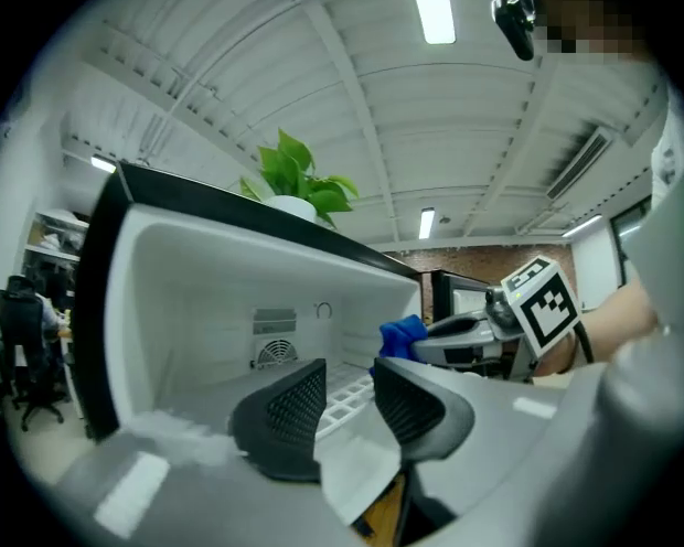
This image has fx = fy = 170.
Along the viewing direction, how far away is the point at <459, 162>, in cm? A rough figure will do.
Its depth is about 164 centimeters.
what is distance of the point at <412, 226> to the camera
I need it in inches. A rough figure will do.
About 139 inches from the camera.
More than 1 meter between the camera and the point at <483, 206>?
Yes
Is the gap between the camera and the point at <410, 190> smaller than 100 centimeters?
No
